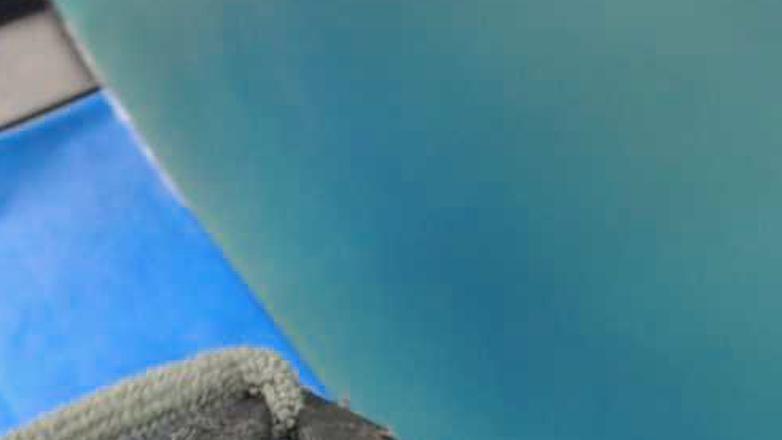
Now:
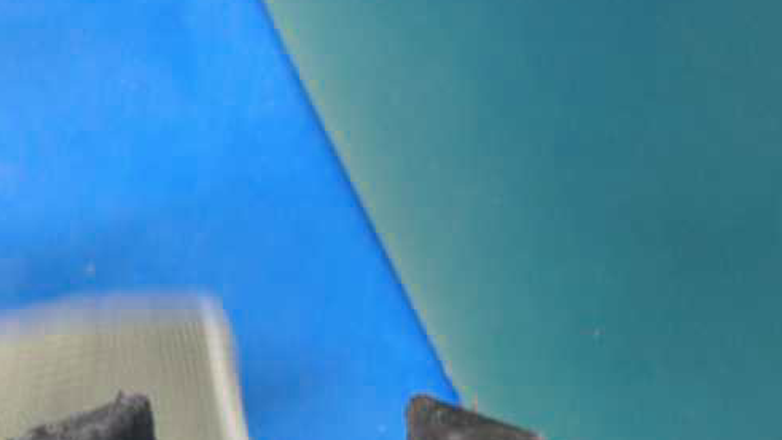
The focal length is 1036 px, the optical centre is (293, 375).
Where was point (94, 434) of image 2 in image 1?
on the gripper
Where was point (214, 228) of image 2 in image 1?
out of view
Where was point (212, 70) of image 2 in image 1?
hidden
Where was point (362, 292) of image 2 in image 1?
out of view
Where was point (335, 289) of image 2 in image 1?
out of view
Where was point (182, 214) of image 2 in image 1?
out of view
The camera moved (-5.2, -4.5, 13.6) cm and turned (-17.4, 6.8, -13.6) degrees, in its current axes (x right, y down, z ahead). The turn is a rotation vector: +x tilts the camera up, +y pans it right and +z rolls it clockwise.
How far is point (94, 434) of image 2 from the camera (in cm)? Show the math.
Match in image 1: it moves with the camera, so can't triangulate
Depth ~ 12.9 cm
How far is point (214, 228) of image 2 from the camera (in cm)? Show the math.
Match in image 1: out of view, so can't triangulate
Depth ~ 35.0 cm
